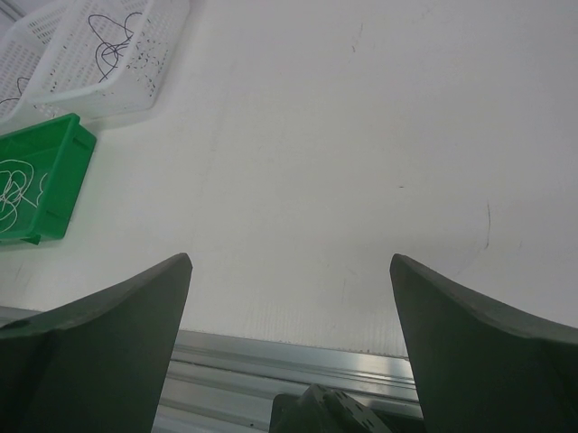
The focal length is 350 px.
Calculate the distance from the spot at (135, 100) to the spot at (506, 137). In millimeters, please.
586 millimeters
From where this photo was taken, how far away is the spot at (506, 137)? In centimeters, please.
37.2 centimeters
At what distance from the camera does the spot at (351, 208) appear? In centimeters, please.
41.2 centimeters
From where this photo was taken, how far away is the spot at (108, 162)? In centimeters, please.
64.9 centimeters
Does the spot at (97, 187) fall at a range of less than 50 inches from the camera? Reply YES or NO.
YES
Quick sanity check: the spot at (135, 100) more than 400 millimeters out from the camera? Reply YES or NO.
YES
